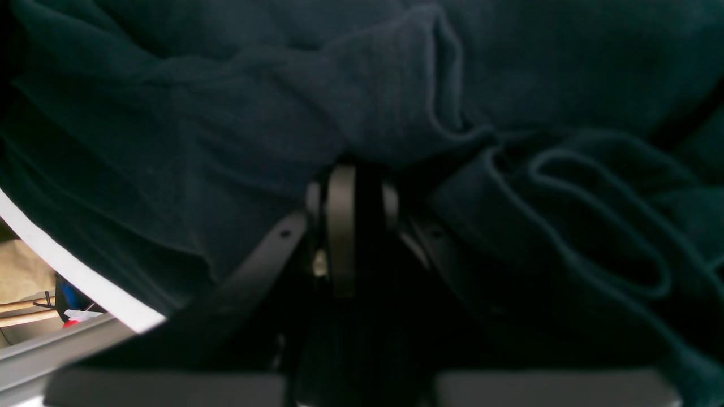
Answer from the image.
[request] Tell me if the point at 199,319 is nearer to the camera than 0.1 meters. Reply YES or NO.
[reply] YES
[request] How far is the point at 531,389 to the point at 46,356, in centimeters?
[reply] It's about 32.3 centimeters.
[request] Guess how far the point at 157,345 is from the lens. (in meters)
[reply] About 0.050 meters from the camera.
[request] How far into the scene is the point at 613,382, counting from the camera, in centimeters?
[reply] Estimated at 3.9 centimeters.
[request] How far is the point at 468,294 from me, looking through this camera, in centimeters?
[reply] Maybe 6.3 centimeters.
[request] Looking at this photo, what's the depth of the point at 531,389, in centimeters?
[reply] The depth is 3.9 centimeters.
